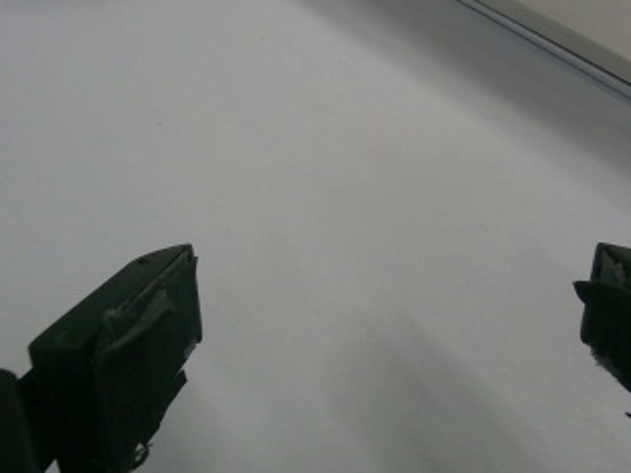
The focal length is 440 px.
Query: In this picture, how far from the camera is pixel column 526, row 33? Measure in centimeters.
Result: 21.9
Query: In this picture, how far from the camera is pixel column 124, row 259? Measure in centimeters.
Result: 16.7
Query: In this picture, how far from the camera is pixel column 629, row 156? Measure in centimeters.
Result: 17.7
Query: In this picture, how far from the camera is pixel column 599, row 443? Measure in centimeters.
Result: 12.1
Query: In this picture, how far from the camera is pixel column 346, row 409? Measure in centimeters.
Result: 13.2
